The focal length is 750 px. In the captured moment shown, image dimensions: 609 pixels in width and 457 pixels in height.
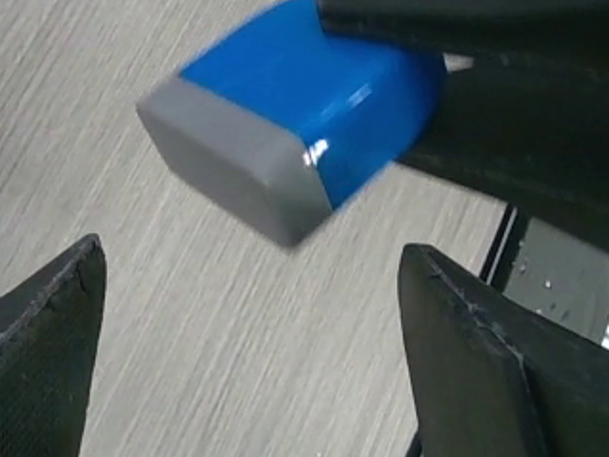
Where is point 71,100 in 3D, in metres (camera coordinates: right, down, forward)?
(-0.095, -0.052, 0.298)

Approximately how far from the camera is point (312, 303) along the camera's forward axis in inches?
14.90

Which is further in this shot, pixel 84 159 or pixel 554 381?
pixel 84 159

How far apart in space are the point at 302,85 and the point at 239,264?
0.228 meters

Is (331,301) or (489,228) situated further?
(489,228)

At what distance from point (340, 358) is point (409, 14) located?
0.938 feet

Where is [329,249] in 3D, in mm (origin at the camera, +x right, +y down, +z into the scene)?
(12, 10, 382)

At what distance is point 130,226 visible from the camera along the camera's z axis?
12.51 inches

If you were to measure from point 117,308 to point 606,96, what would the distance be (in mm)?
230

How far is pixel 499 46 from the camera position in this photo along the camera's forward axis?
11.8 centimetres

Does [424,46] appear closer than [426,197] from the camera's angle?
Yes

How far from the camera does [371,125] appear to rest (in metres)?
0.131

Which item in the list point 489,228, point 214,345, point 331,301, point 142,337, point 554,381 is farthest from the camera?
point 489,228

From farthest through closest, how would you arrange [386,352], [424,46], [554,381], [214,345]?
[386,352] > [214,345] > [424,46] > [554,381]

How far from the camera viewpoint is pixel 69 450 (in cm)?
12.1

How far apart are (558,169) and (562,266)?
0.387m

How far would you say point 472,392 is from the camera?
10.3cm

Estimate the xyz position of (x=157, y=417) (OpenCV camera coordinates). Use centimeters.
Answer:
(-6.4, 8.2, 33.3)

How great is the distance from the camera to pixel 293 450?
1.244ft

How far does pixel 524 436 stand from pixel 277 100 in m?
0.069

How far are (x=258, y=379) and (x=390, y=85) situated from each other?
10.03 inches

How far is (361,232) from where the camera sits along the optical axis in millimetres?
395

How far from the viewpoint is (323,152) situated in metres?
0.126
